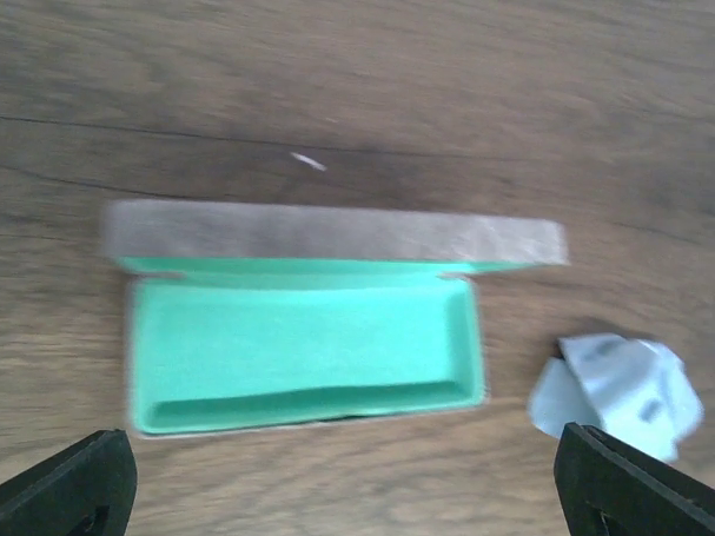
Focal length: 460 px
**Question:** how much do i slide the jaws over and up or down so they're lined up on the small white fleck located at (310, 161)
Use a full sentence.
**Answer:** In the plane perpendicular to the gripper's axis, the tool must move to align with the small white fleck located at (310, 161) by 1.8 cm left and 2.9 cm up.

**Question:** How far does the light blue cloth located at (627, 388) sit to either side of the jaws? Use a full sentence.
**Answer:** The horizontal offset in the image from the tool tip to the light blue cloth is 13.8 cm right.

**Question:** Estimate how much forward motion is left before the fingertips draw level with the light blue cloth. Use a full sentence.
**Answer:** Projected onto the approach axis, the distance from the fingertips to the light blue cloth comes to 11.0 cm.

**Question:** After going 7.7 cm forward, am I still short of the small white fleck located at (310, 161)?
**Answer:** Yes.

